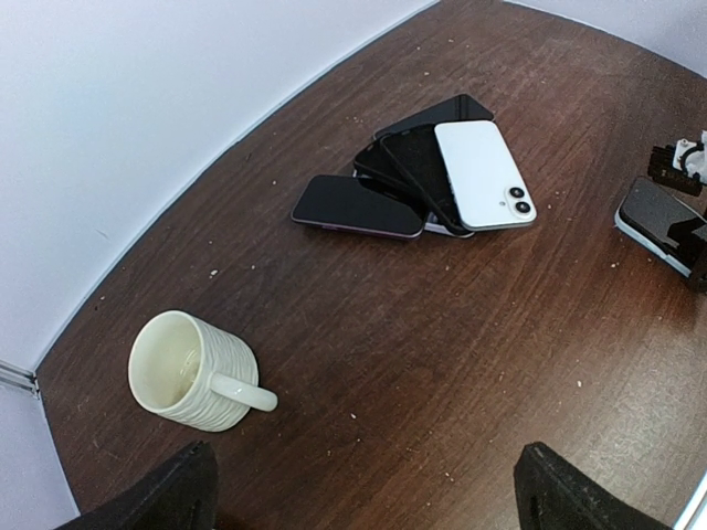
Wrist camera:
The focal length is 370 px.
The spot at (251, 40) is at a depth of 46.6 centimetres.
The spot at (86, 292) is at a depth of 47.7 centimetres.
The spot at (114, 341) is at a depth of 41.3 centimetres.
